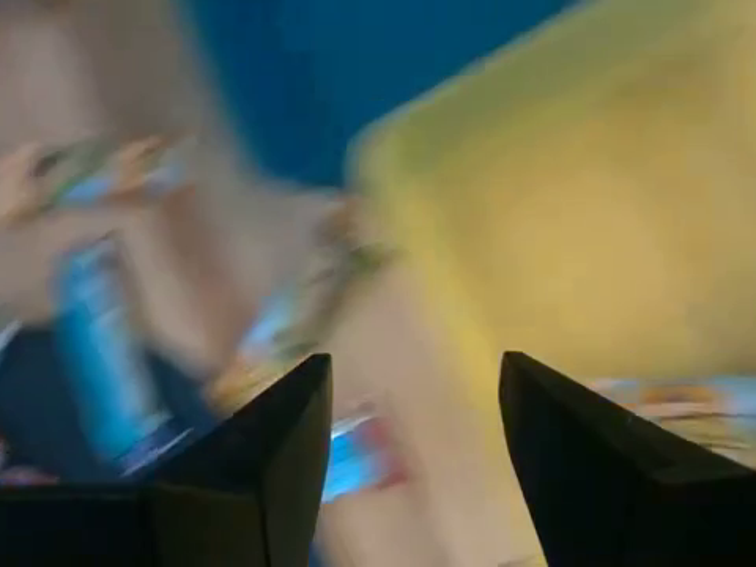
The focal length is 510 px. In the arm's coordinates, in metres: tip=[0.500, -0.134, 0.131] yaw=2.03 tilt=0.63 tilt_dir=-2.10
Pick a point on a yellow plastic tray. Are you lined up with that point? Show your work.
Yellow plastic tray: at (613, 183)
Where the gripper would land, going straight down: (498, 365)
Offset right in the image ~ 0.051 m
Offset up in the image ~ 0.078 m
Image right, in the arm's axes = (cos(yaw), sin(yaw)) = (cos(2.03), sin(2.03)) = (-0.443, 0.896)
Image up, in the arm's axes = (-sin(yaw), cos(yaw)) = (-0.896, -0.443)
Move = offset right * image right + offset up * image up = 0.051 * (-0.443, 0.896) + 0.078 * (-0.896, -0.443) = (-0.092, 0.011) m
Target = tip + move = (0.500, -0.134) + (-0.092, 0.011) = (0.408, -0.123) m
Length of the move = sqrt((-0.092)**2 + 0.011**2) = 0.093 m
Lined up (within 0.02 m)? 0.093 >= 0.02, so no
